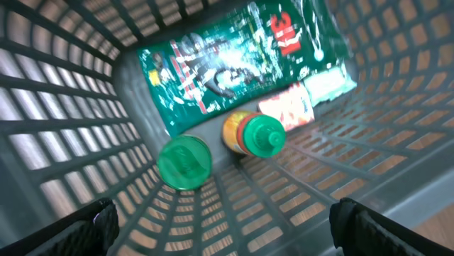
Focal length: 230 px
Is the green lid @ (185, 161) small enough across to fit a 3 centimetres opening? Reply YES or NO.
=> NO
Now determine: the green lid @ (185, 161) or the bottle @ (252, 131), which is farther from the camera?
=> Between the green lid @ (185, 161) and the bottle @ (252, 131), the more distant from the lens is the green lid.
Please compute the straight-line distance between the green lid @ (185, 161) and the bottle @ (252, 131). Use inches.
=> Measured in 3D, the distance from the green lid @ (185, 161) to the bottle @ (252, 131) is 3.7 inches.
